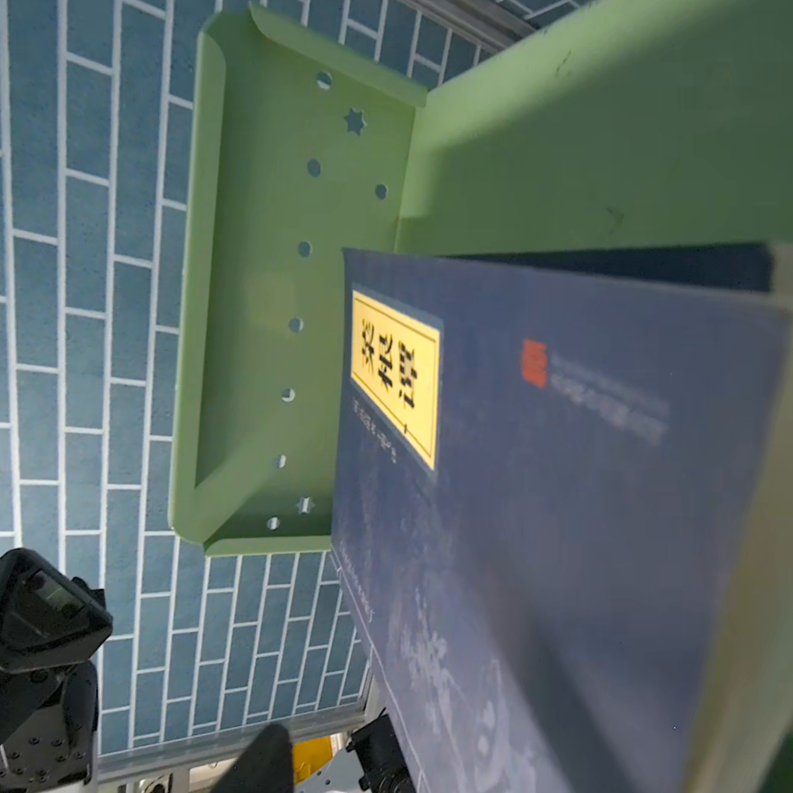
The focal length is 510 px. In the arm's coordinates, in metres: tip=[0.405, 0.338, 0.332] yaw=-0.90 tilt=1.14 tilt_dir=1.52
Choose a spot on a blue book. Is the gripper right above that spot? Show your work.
Blue book: pixel (540, 570)
Going straight down, the gripper lands at: (504, 735)
Gap right in the picture ≈ 0.019 m
Gap up in the picture ≈ 0.030 m
Picture right, in the arm's axes = (cos(yaw), sin(yaw)) = (cos(-0.90), sin(-0.90)) = (0.622, -0.783)
Picture up, in the arm's axes = (-sin(yaw), cos(yaw)) = (0.783, 0.622)
Move = gap right × picture right + gap up × picture up = 0.019 × (0.622, -0.783) + 0.030 × (0.783, 0.622) = (0.035, 0.004) m
New position = tip + move = (0.405, 0.338) + (0.035, 0.004) = (0.440, 0.342) m
Distance to move = √(0.035² + 0.004²) = 0.035 m
Lined up (within 0.02 m)? 0.035 ≥ 0.02, so no
